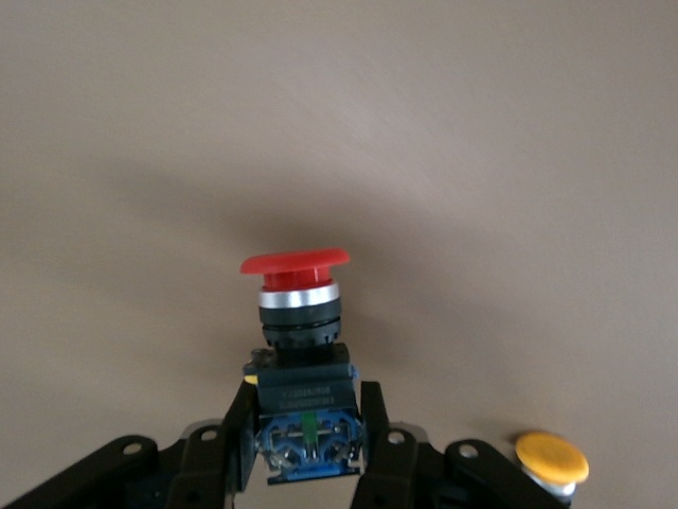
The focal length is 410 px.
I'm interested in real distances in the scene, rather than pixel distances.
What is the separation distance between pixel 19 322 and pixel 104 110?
142 millimetres

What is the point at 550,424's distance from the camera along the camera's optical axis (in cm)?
25.7

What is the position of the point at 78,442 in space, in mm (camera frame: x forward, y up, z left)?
(267, -123, 173)

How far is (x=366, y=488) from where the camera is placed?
0.091 metres

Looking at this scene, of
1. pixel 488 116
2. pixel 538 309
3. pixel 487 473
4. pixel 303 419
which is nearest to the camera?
pixel 487 473

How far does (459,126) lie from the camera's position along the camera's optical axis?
22.2 centimetres

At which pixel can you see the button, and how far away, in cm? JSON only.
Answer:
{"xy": [299, 351], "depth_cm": 14.0}

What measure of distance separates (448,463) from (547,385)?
0.179 m

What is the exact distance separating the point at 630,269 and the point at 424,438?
0.173 meters

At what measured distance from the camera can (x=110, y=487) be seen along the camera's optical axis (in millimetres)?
97

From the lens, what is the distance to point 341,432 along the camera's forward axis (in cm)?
13.7

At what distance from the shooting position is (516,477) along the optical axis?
9.9 centimetres

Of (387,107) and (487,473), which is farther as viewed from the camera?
(387,107)

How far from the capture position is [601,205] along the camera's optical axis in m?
0.229

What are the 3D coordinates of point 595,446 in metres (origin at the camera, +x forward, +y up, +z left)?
(0.260, -0.122, -0.163)

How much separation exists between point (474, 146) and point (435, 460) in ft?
0.550

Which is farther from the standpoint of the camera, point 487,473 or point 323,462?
point 323,462

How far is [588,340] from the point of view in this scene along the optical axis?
245 millimetres
